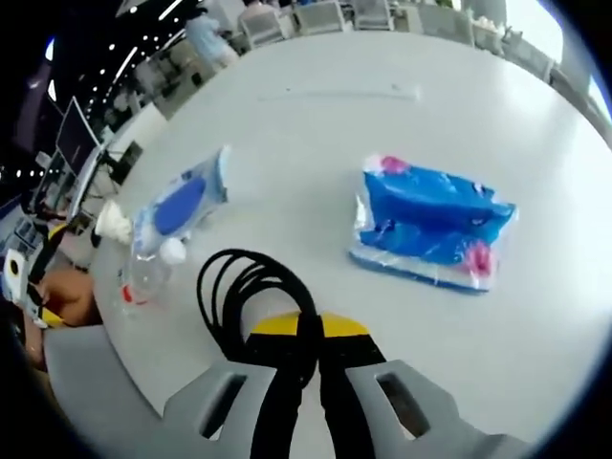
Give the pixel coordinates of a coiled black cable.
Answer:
[250, 293]

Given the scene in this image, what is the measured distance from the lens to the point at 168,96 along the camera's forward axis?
3.352 metres

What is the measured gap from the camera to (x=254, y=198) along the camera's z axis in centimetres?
22.0

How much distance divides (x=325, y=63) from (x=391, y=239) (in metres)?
0.436

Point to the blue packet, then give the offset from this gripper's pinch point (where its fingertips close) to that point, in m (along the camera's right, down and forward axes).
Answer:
(435, 229), offset (0.089, -0.052, 0.013)

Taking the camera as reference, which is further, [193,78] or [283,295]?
[193,78]

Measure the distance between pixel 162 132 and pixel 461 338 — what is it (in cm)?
80.9

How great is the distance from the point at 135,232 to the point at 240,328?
0.824 feet

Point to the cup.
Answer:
(113, 222)

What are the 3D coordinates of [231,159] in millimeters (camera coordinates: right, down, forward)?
(-113, -97, 268)

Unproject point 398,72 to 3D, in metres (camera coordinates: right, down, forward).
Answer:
(0.168, -0.293, 0.276)

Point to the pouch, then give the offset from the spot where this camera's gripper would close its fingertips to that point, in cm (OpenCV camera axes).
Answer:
(180, 203), offset (-19.6, -8.8, 11.9)

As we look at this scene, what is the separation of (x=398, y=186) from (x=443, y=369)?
0.148 metres

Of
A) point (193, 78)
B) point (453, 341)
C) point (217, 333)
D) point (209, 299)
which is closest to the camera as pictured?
point (453, 341)

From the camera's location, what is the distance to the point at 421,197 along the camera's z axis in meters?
0.129

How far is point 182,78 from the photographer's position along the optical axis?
3.093 metres

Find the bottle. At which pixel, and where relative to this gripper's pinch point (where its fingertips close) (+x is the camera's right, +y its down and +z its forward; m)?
(148, 273), offset (-0.197, -0.001, 0.048)

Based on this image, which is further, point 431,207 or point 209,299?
point 209,299

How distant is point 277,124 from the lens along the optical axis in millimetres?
274

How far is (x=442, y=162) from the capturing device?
17.7 centimetres

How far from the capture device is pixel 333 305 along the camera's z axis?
0.494ft

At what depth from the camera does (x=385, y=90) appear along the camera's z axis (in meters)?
0.254
